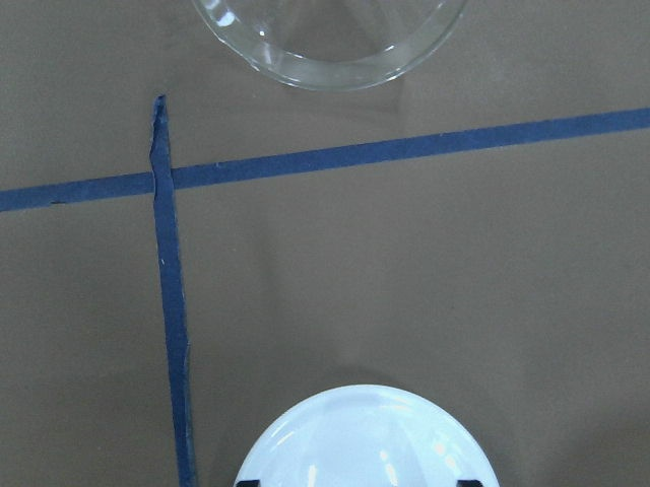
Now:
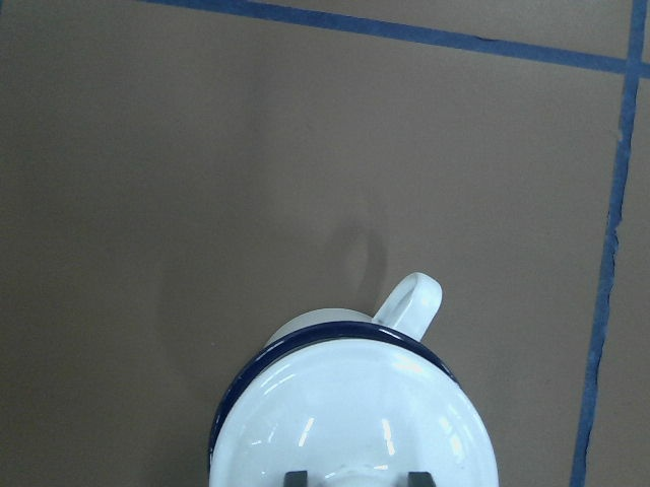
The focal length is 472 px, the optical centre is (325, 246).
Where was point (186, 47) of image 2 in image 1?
[436, 210]
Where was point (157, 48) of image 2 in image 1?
[400, 222]
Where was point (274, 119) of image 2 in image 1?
[579, 271]
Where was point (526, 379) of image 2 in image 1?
out of view
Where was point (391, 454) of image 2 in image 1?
out of view
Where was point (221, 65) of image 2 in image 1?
[488, 220]
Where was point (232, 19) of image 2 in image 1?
[482, 158]
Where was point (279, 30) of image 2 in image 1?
[546, 155]
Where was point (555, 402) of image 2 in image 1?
out of view
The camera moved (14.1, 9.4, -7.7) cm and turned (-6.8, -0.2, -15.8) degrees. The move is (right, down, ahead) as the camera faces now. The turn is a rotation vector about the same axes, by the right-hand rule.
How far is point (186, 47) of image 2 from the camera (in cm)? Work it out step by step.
In image 1: (436, 210)
Lens distortion: small
With the camera's turn undone = (436, 210) rotated by (6.8, 0.2, 15.8) degrees = (453, 186)
Disparity in x = 453 - 186 = 267 px
Pixels from centre = 453 - 325 = 128 px
Depth = (focal length · move right - pixels from centre · move ahead) / disparity = (472 · 14.1 - 128 · (-7.7)) / 267 = (6655.2 - (-985.6)) / 267 = 7640.8 / 267 = 28.6 cm
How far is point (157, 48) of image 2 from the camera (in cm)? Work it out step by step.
In image 1: (400, 222)
Lens distortion: small
With the camera's turn undone = (400, 222) rotated by (6.8, 0.2, 15.8) degrees = (414, 188)
Disparity in x = 414 - 157 = 257 px
Pixels from centre = 414 - 325 = 89 px
Depth = (focal length · move right - pixels from centre · move ahead) / disparity = (472 · 14.1 - 89 · (-7.7)) / 257 = (6655.2 - (-685.3)) / 257 = 7340.5 / 257 = 28.6 cm
